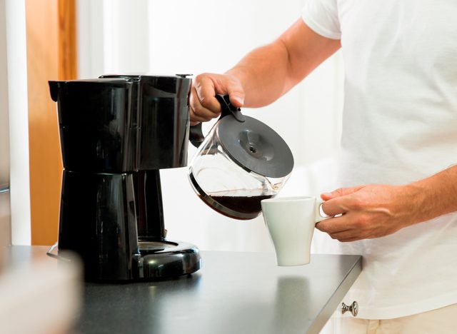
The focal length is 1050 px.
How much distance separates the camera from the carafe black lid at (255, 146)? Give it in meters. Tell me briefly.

Maybe 1.62 m.

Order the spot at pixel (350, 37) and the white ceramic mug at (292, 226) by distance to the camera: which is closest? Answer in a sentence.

I'd say the white ceramic mug at (292, 226).

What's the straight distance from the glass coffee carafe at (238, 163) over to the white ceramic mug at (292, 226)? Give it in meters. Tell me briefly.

Looks like 0.13 m.

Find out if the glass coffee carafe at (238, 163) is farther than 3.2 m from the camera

No.

